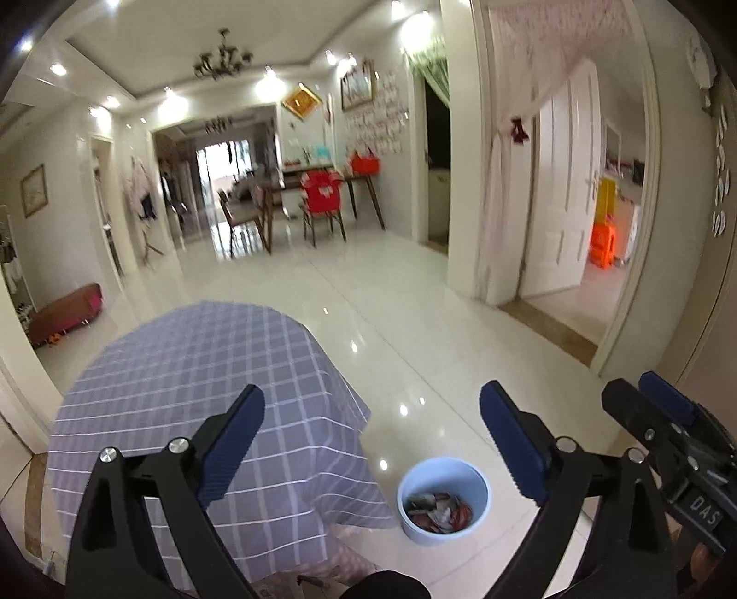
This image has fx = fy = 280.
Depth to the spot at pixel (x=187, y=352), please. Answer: 40.4 centimetres
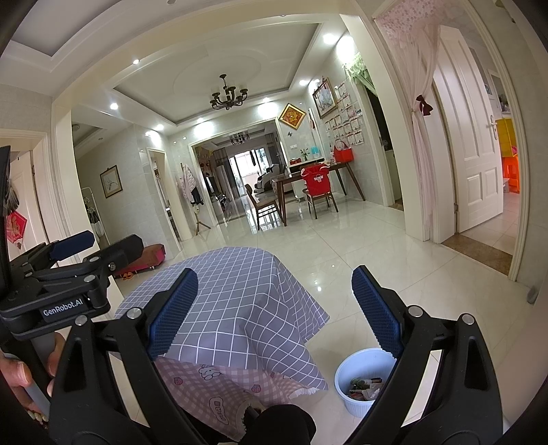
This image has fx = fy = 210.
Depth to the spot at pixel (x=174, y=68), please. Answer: 209.4 centimetres
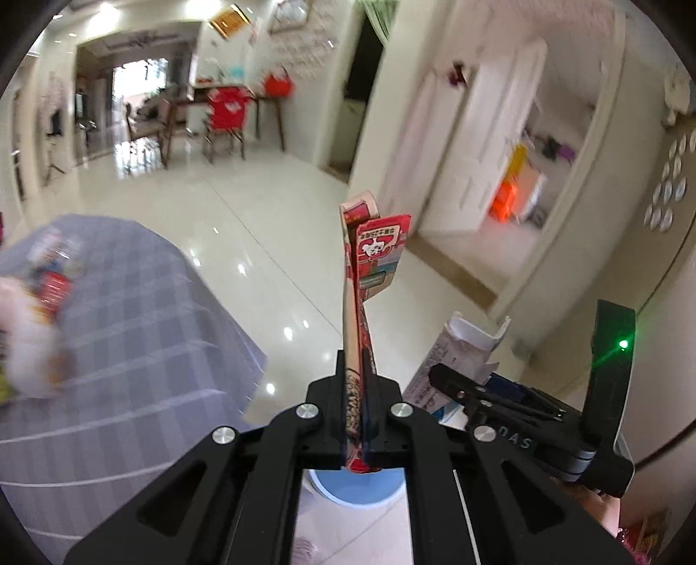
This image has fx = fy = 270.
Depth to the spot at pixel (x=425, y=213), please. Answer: 175.7 centimetres
